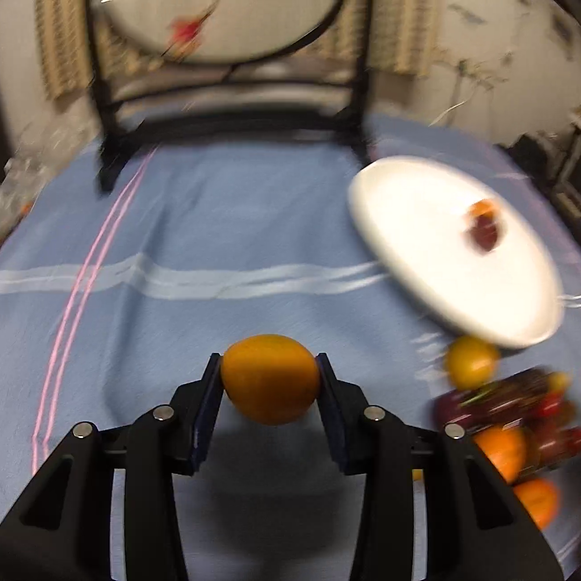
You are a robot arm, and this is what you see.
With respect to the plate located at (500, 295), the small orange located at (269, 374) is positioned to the left in the frame.
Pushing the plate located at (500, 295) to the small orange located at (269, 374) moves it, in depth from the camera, closer
